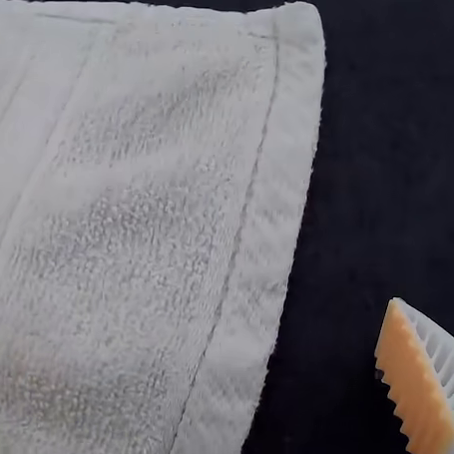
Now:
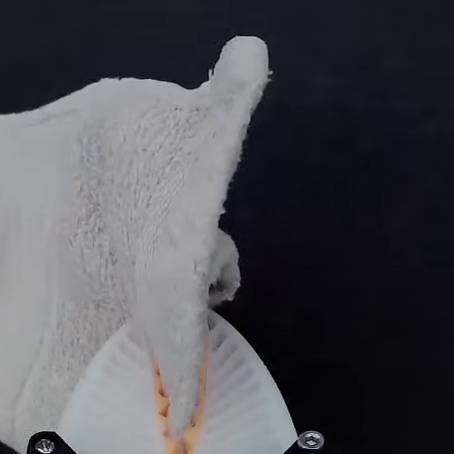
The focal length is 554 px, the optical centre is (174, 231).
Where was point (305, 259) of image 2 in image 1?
out of view
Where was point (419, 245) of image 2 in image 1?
out of view
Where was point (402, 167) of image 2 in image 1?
out of view
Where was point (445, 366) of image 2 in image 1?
out of view
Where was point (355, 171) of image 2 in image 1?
out of view
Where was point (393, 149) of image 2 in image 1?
out of view
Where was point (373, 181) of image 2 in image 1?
out of view
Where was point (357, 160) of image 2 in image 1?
out of view
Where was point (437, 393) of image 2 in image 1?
out of view
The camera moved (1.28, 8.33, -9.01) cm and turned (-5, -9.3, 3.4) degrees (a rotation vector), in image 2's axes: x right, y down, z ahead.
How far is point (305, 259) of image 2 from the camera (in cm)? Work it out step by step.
In image 1: out of view, so can't triangulate
Depth by eye ≈ 17.9 cm
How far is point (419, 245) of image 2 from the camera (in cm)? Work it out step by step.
In image 1: out of view, so can't triangulate
Depth by eye ≈ 16.8 cm
